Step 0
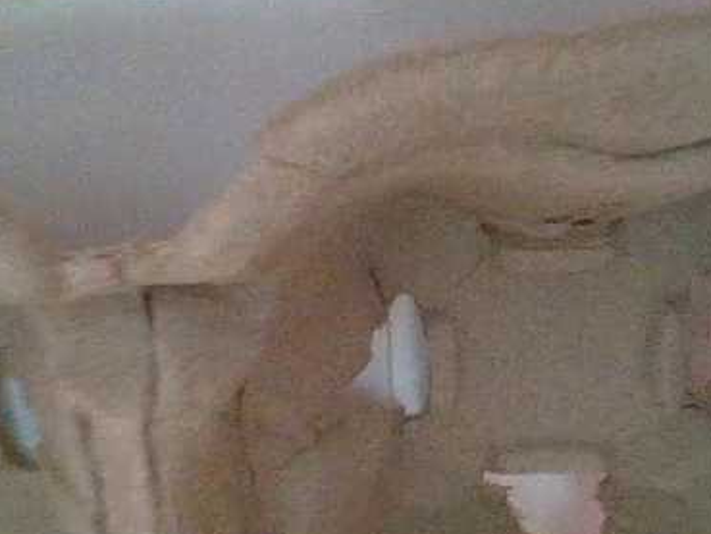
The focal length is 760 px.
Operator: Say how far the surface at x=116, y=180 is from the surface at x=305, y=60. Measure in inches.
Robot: 1.4 inches
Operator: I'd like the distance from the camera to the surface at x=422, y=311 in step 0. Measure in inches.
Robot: 4.8 inches
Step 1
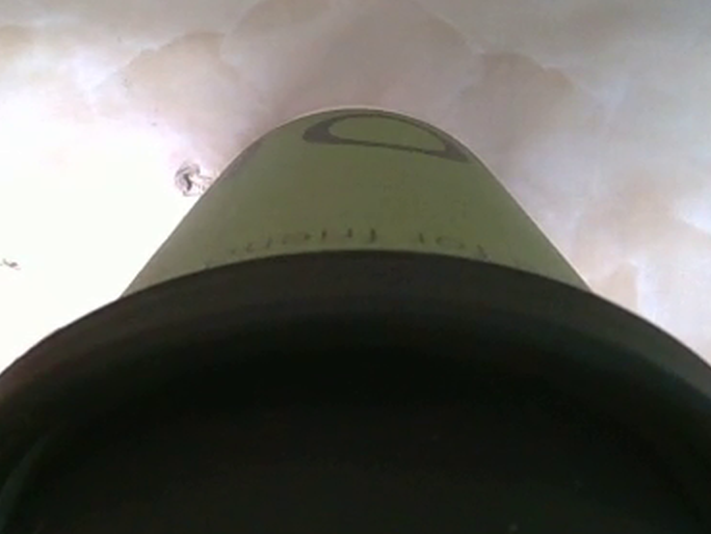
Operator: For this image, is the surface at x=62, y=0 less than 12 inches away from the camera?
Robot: Yep
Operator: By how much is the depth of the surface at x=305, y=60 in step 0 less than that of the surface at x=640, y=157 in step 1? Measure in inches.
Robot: 1.7 inches
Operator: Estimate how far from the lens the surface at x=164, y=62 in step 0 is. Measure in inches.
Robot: 4.6 inches
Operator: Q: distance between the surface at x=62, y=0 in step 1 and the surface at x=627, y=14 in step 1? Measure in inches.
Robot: 4.2 inches
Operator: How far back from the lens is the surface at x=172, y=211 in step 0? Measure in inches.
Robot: 4.9 inches
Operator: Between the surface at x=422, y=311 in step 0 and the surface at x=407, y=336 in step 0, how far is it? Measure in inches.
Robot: 0.2 inches
